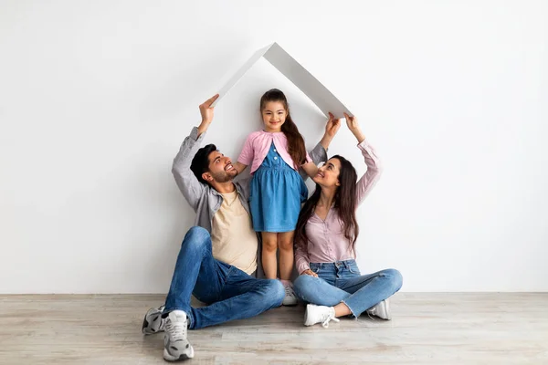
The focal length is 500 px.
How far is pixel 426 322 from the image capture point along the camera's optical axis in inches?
78.3

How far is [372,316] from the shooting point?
206cm

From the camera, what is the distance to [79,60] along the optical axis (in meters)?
2.36

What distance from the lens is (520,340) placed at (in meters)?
1.80

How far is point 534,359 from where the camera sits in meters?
1.63

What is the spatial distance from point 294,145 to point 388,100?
521mm

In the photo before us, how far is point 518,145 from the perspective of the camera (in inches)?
97.0

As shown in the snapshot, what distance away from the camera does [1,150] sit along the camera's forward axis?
7.78 ft

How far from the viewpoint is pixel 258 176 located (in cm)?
225

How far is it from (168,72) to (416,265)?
4.95 feet

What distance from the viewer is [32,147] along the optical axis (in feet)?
7.78

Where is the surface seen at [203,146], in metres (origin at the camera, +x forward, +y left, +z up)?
(2.37, 0.33, 0.17)

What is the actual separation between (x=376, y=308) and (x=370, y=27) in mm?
1292

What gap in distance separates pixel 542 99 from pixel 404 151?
0.72 m

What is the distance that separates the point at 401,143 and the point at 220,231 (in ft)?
3.15

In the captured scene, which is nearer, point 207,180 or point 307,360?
point 307,360

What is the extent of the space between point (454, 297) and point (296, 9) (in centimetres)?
154

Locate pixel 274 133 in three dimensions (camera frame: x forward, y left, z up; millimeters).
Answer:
(2312, -2, 224)

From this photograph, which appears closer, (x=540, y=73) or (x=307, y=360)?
(x=307, y=360)

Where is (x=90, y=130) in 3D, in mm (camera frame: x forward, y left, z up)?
(2371, 860, 247)

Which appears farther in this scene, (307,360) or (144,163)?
(144,163)
